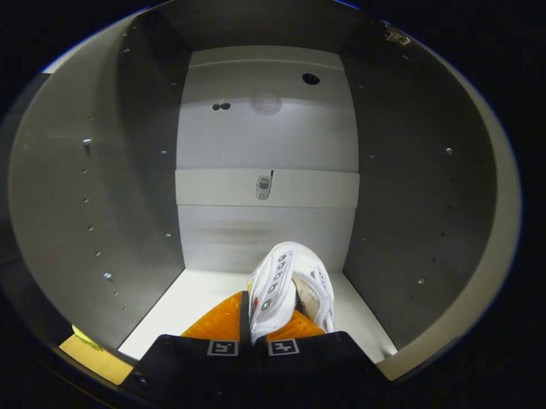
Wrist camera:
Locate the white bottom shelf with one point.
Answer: [195, 301]
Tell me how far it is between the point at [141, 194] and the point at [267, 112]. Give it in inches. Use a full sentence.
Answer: A string stretched from the point at [141, 194] to the point at [267, 112] would measure 10.1 inches.
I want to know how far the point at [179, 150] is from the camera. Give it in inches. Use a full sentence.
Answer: The image puts the point at [179, 150] at a depth of 11.8 inches.
